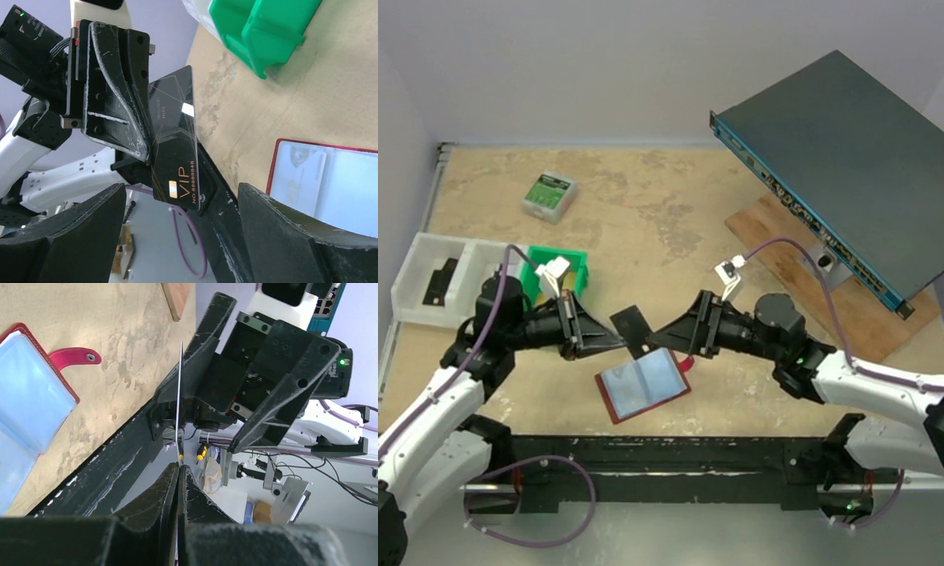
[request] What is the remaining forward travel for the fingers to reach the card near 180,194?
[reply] Approximately 0.008 m.
